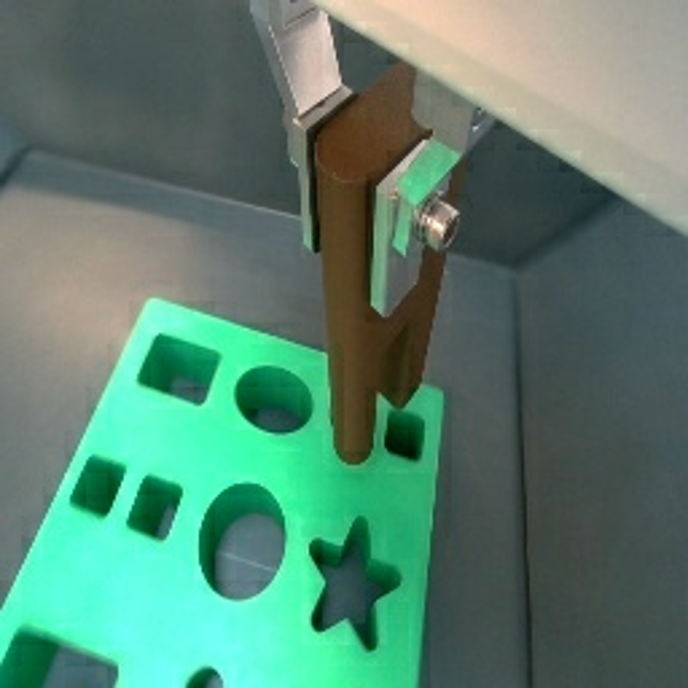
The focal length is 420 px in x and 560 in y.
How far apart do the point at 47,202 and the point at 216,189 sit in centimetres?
17.3

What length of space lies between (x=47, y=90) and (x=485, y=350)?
0.464 metres

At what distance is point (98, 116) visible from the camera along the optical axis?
0.417 m

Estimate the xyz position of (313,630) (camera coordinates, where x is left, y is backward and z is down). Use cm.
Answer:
(1.3, -23.6, 12.2)

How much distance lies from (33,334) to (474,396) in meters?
0.385

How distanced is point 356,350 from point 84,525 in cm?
20.1

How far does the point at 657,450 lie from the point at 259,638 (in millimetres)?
260

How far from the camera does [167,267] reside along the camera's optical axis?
1.315 ft

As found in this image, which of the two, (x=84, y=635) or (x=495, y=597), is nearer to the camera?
(x=84, y=635)

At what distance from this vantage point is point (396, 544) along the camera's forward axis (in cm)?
25.8

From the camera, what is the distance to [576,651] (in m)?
0.256

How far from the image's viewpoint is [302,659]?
22.9 centimetres

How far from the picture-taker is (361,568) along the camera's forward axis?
292 millimetres

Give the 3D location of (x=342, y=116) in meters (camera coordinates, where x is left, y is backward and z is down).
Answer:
(-0.002, -0.124, -0.051)

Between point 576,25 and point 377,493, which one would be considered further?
point 377,493

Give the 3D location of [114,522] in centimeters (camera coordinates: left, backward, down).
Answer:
(13.6, -25.4, 8.2)

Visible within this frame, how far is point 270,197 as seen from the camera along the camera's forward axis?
0.433m

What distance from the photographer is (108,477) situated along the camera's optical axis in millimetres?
283

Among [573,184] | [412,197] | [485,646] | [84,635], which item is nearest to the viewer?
[412,197]

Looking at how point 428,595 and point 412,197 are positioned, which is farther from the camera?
point 428,595

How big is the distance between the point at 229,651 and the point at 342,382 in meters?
0.140

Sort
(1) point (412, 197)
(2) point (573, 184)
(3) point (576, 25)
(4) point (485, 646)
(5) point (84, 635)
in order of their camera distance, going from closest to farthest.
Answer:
(3) point (576, 25) < (1) point (412, 197) < (5) point (84, 635) < (4) point (485, 646) < (2) point (573, 184)

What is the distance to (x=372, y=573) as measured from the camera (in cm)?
27.4
